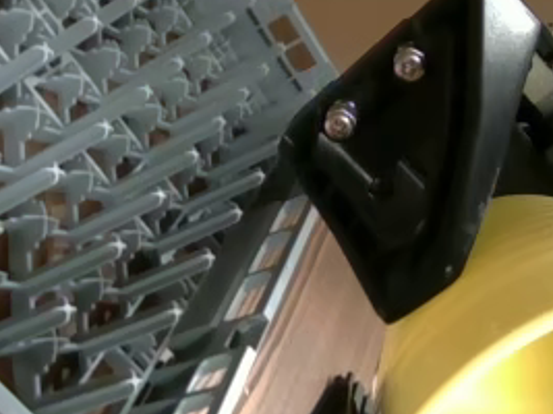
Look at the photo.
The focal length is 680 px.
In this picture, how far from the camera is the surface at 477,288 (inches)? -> 3.3 inches or so.
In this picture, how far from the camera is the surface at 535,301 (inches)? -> 2.8 inches or so.
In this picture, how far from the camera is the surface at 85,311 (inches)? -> 17.4 inches or so.
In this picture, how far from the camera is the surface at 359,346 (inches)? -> 28.8 inches or so.
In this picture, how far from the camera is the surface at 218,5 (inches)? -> 25.4 inches or so.
